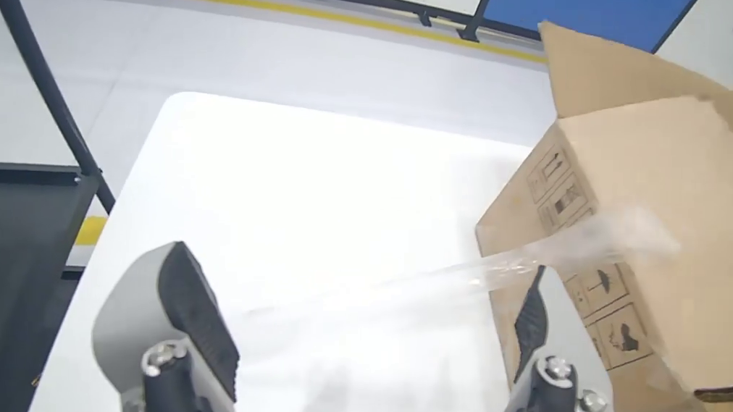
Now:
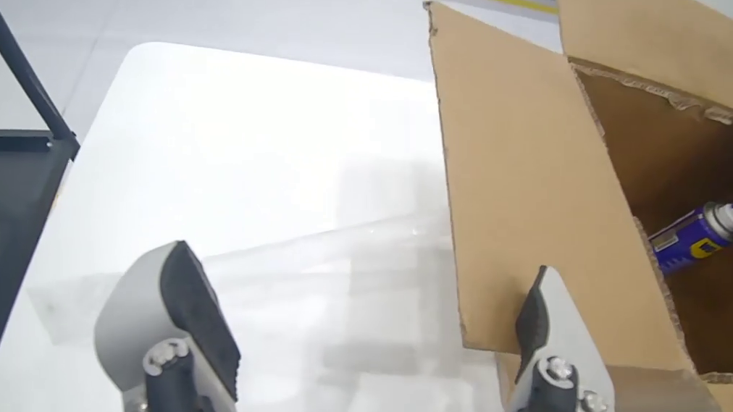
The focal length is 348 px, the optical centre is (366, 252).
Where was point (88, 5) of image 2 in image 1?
[108, 49]
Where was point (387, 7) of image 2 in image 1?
[388, 57]
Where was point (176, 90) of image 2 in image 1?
[209, 135]
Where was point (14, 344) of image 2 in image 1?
[61, 362]
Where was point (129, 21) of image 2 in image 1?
[147, 65]
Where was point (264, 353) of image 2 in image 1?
[291, 375]
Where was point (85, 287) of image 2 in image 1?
hidden
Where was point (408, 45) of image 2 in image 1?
[407, 91]
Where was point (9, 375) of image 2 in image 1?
[55, 392]
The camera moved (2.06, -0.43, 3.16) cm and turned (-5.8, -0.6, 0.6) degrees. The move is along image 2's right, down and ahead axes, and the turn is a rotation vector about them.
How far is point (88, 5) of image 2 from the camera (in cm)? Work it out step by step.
Match in image 1: (108, 49)
Lens distortion: too large to triangulate
Depth ≈ 132.6 cm
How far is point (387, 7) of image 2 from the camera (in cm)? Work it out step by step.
Match in image 1: (388, 57)
Lens distortion: small
Corrected for the turn = (388, 57) rotated by (5.8, 0.6, -0.6) degrees = (391, 7)
Shift in x = 391 - 387 = 4 px, too small to triangulate
Depth ≈ 174.7 cm
